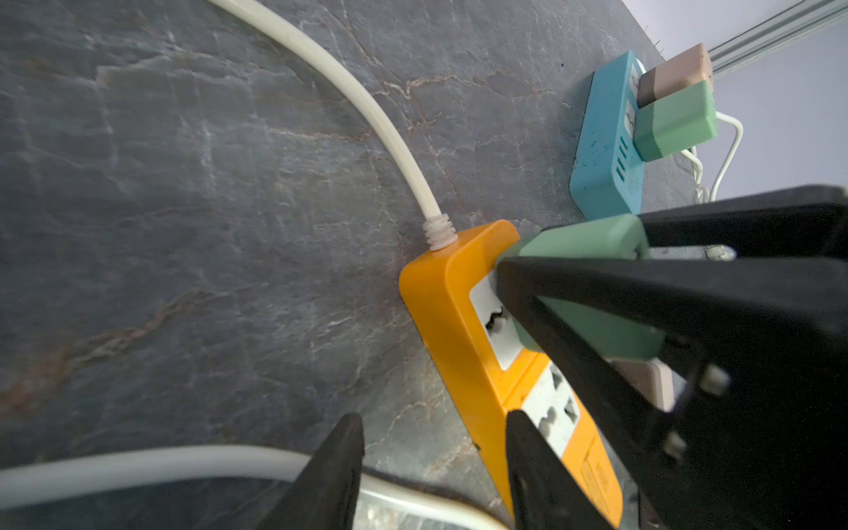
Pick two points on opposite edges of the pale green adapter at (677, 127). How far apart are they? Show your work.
Real size: about 4.4 cm
Opposite edges: (664, 97), (687, 149)
Apparent size = sqrt((687 - 664)^2 + (149 - 97)^2) = 57 px
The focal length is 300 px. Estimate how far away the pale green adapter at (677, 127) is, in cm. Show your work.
Depth = focal length * real size / apparent size = 300 * 4.4 / 57 = 23.2 cm
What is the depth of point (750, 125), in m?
0.497
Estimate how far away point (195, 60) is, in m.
0.095
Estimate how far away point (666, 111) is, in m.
0.228
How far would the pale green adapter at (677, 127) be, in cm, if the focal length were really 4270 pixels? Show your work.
Depth = focal length * real size / apparent size = 4270 * 4.4 / 57 = 329.6 cm
